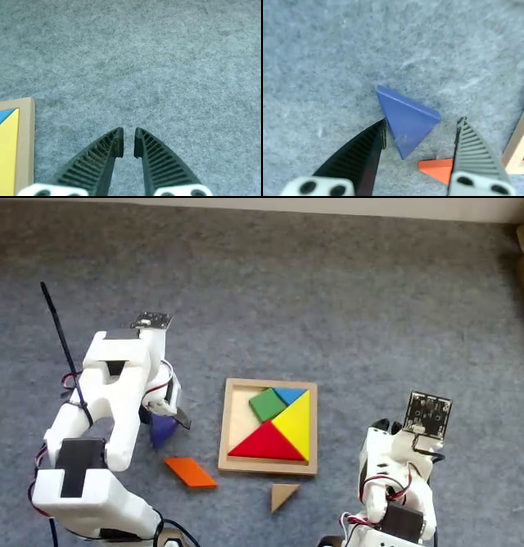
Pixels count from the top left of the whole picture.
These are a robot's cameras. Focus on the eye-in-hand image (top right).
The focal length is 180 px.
depth difference (the orange parallelogram at pixel 436,169 farther than pixel 501,188) = 7.6 centimetres
sensor-to-pixel 265,172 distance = 16.7 centimetres
pixel 273,94 distance from viewpoint = 11.9 centimetres
pixel 440,151 camera depth = 14.8 centimetres
spatial distance the orange parallelogram at pixel 436,169 to pixel 267,51 = 14.0 centimetres
